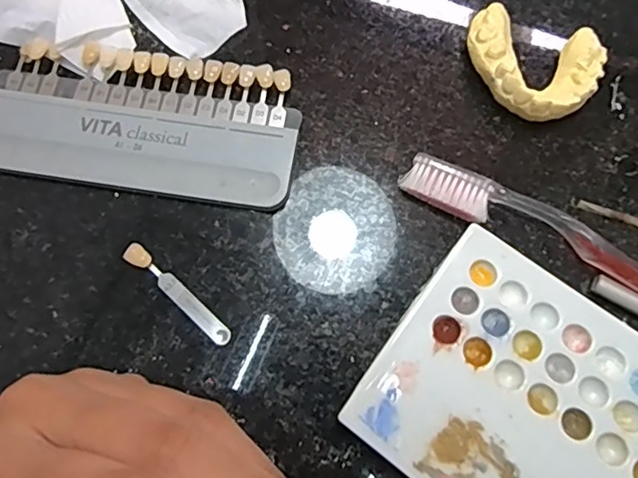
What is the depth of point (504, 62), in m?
0.246
